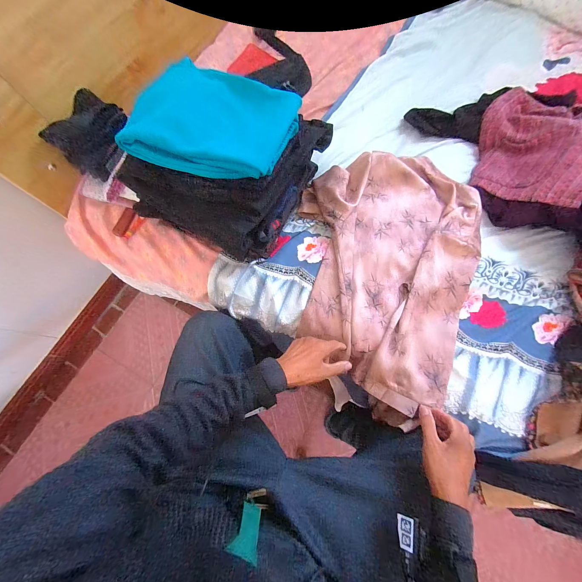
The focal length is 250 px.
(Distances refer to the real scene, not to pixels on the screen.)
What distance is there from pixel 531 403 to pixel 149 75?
1186mm

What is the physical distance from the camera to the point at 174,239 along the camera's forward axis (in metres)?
0.637

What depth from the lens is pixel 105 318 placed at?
1.052 metres

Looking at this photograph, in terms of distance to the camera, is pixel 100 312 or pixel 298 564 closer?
pixel 298 564

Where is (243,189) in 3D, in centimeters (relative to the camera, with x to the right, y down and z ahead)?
(-9.4, -20.0, 49.9)

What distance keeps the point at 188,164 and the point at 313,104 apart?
46.8 centimetres

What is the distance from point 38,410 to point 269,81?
139.0 centimetres

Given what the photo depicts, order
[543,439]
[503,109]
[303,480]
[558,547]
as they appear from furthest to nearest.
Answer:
1. [558,547]
2. [503,109]
3. [543,439]
4. [303,480]

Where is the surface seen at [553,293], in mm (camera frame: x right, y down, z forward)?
(603, 5, 585)

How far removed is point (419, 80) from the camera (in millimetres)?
778

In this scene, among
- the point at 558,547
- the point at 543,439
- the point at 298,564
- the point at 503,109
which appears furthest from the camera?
the point at 558,547

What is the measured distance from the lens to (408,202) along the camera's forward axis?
63.7 centimetres

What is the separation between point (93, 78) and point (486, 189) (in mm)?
958

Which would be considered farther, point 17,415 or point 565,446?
point 17,415

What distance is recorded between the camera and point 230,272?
1.989 ft

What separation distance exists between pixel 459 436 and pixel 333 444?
608mm

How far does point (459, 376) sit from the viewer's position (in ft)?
1.760

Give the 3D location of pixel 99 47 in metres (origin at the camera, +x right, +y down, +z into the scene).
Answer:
(-0.420, -0.534, 0.558)

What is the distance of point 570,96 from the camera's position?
2.238 feet

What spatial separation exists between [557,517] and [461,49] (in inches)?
50.45

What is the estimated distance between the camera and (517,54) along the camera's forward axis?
82.8 centimetres

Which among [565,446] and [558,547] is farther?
[558,547]

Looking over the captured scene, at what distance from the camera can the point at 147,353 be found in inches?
40.34
